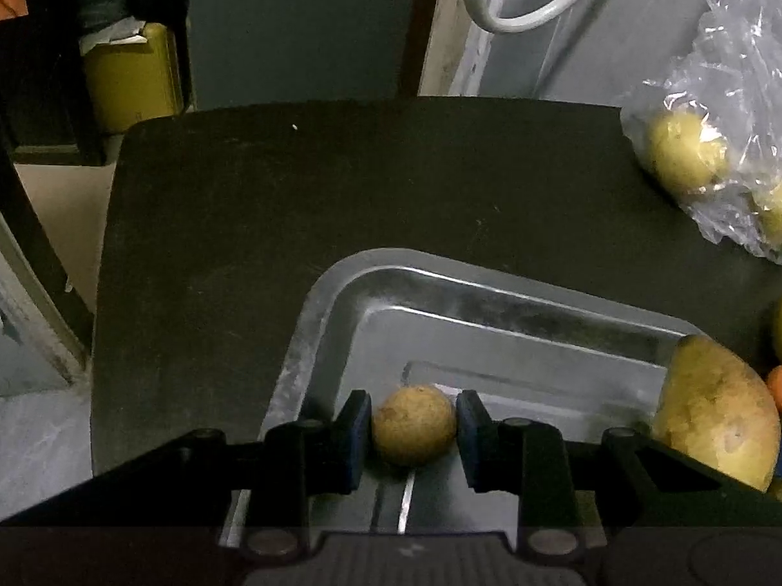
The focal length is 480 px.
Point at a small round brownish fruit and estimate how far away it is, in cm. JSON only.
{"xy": [414, 425], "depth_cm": 14.6}
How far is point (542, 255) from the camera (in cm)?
23.9
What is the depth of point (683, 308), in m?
0.237
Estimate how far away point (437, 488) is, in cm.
16.1
